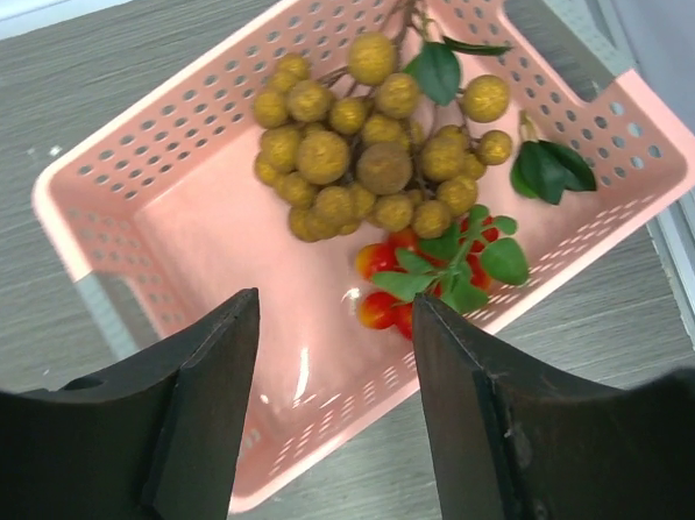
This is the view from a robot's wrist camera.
**Question:** Tapping the yellow fruit at (371, 57) on its left side as the camera sees it: will that move the yellow fruit at (371, 57) away from the green leaf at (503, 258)?
A) no
B) yes
**Answer:** A)

**Question:** To push the green leaf toward the yellow fruit at (371, 57), which side of the green leaf does my hand go on, right or left, from the camera's view?
A) left
B) right
**Answer:** B)

**Question:** In image coordinates where y increases downward, which object has the smaller y value: the green leaf or the yellow fruit at (371, 57)?
A) the yellow fruit
B) the green leaf
**Answer:** A)

**Question:** If every pixel's y were replaced by height minus y, which side would the pink basket at (156, 205) land on, right or left?
A) left
B) right
**Answer:** A)

**Question:** If you cut the picture in two and binned the half without the part of the pink basket at (156, 205), which half, left or right, did you bin?
A) left
B) right
**Answer:** B)

